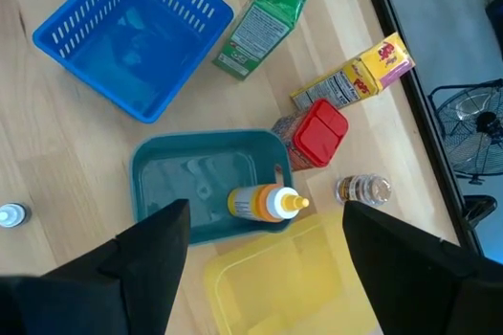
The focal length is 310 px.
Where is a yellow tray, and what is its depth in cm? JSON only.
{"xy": [284, 285], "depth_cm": 36.5}
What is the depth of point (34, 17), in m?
0.295
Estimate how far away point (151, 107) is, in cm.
32.2
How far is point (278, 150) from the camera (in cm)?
32.5
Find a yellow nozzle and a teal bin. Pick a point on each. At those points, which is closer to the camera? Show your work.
Yellow nozzle: at (295, 202), depth ≈ 25.7 cm
Teal bin: at (192, 166), depth ≈ 33.6 cm
Compare the depths: 25.7 < 33.6
Closer: yellow nozzle
